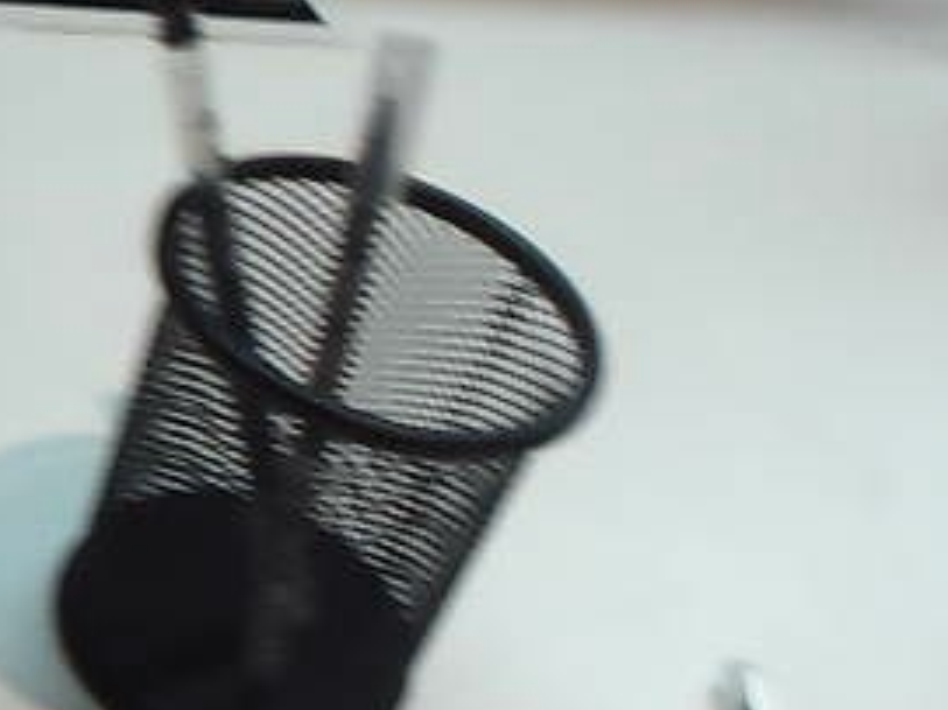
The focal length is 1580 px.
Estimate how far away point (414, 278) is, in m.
0.341
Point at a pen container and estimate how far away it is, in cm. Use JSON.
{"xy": [309, 473], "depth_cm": 28.1}
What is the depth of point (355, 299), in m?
0.326
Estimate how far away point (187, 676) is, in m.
0.323
